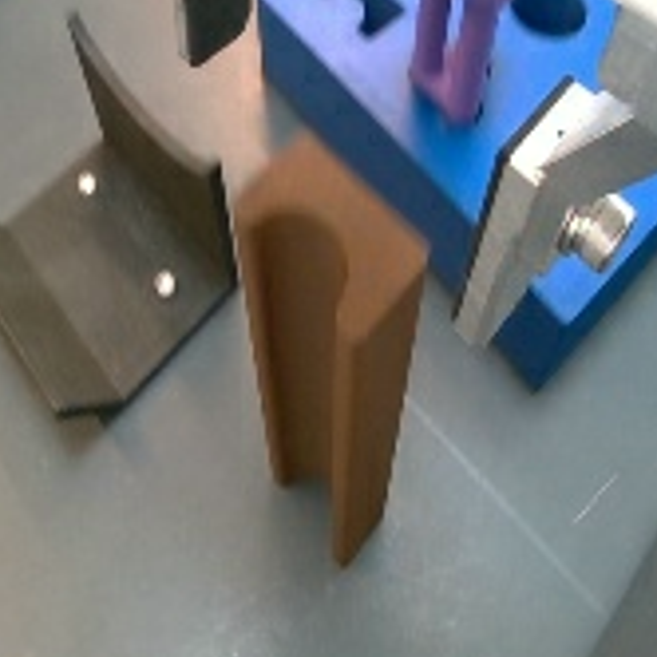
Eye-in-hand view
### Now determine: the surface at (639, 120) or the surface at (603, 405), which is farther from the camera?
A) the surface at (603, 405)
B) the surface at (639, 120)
A

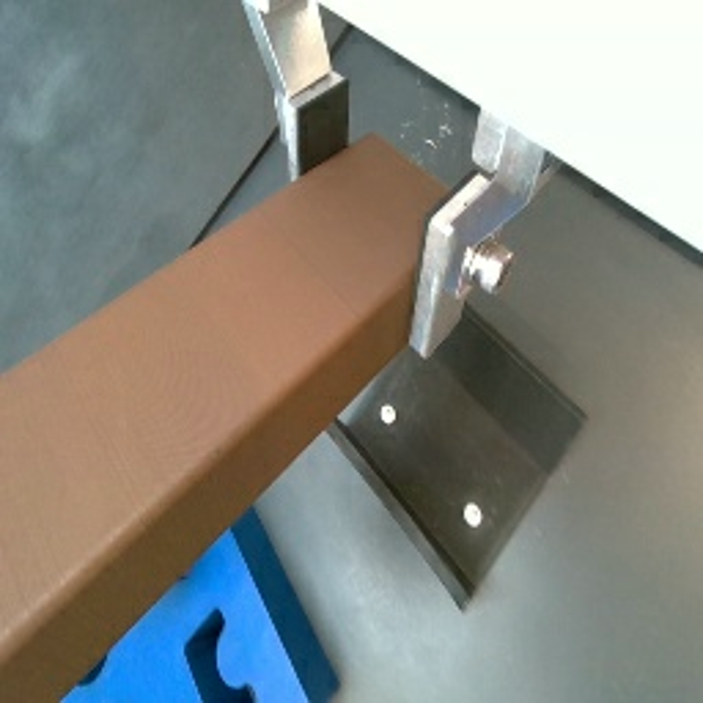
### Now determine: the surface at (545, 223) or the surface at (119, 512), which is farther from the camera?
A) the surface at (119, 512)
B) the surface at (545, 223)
B

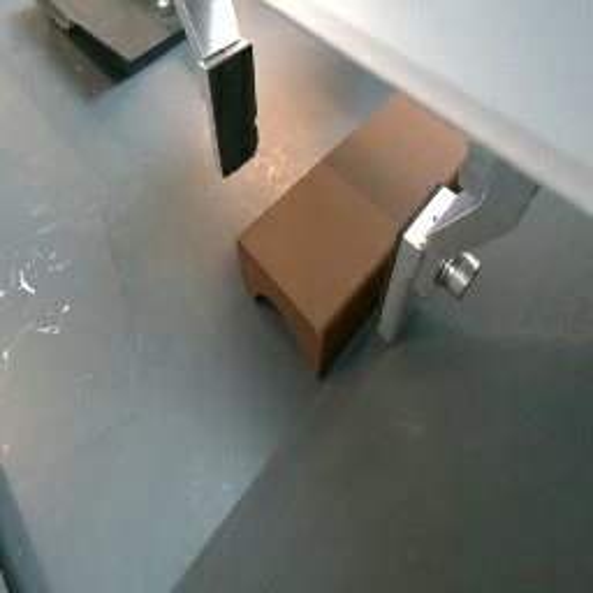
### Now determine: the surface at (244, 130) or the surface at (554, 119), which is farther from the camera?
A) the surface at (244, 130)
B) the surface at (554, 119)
A

